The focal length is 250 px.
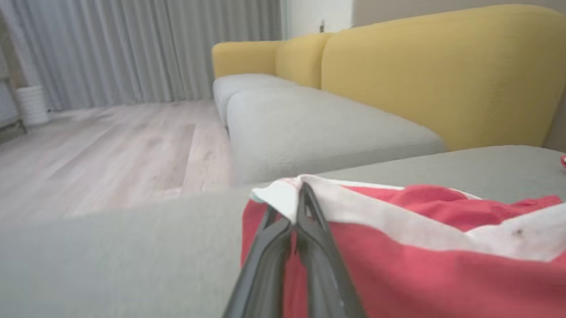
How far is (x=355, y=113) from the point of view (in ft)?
2.620

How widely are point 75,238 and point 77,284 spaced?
0.092 metres

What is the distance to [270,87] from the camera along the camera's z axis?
143.2 centimetres

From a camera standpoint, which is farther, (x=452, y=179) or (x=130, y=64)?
(x=130, y=64)

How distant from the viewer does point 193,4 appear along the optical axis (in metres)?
3.040

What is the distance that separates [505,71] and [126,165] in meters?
1.671

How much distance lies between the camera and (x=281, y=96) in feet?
3.664

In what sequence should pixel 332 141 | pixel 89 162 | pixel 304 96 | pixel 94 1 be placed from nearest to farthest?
pixel 332 141 → pixel 304 96 → pixel 89 162 → pixel 94 1

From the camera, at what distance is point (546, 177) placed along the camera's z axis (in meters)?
0.350

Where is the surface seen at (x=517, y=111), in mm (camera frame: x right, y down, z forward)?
(621, -128, 623)

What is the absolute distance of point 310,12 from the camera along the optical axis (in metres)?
2.406

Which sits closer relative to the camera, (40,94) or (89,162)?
(89,162)

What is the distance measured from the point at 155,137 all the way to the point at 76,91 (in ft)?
6.756

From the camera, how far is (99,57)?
300.0 centimetres

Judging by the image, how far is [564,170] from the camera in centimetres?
37.5

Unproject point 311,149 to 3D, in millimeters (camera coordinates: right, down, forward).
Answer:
(70, -21, 595)

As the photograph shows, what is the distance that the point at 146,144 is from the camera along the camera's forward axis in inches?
69.09

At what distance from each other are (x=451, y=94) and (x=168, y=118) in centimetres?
234.8

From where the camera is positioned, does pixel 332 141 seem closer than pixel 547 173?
No

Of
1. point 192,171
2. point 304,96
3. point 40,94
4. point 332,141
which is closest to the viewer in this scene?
point 332,141

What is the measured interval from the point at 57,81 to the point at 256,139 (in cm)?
357.3

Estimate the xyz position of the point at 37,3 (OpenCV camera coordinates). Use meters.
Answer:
(-2.672, -1.696, 2.681)

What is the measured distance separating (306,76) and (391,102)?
923 mm
